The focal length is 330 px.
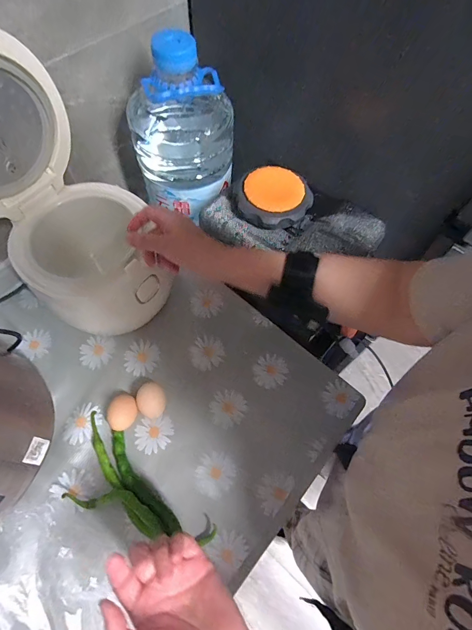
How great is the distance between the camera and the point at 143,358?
1.798 feet

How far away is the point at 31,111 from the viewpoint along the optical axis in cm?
41.5

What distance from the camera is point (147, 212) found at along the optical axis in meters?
0.409

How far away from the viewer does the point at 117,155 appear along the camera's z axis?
2.001ft

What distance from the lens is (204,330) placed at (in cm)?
57.2

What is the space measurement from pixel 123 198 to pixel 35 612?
547 millimetres

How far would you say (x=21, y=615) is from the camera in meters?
0.387

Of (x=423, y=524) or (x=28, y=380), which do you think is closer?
(x=423, y=524)

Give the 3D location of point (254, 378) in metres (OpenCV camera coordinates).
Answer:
(0.030, 0.104, 0.539)

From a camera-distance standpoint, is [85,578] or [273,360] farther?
[273,360]

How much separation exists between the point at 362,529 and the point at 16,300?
2.044ft

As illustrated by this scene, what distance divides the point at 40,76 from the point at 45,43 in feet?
0.204

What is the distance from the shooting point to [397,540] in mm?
266

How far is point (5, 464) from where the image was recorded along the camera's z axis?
38.1cm

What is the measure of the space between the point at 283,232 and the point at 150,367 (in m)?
0.302

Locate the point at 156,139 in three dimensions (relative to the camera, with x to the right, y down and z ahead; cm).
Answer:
(-12.0, -26.4, 49.8)

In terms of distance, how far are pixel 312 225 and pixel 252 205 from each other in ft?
0.316

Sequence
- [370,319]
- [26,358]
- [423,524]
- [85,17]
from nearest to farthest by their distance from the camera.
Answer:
[423,524] → [370,319] → [85,17] → [26,358]

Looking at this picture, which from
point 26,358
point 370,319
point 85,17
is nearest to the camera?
point 370,319

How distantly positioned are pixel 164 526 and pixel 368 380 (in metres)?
1.101

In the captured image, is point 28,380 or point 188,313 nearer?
point 28,380

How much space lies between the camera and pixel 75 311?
1.551 ft

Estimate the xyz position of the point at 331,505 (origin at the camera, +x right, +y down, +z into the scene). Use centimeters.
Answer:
(13.4, 26.7, 46.2)
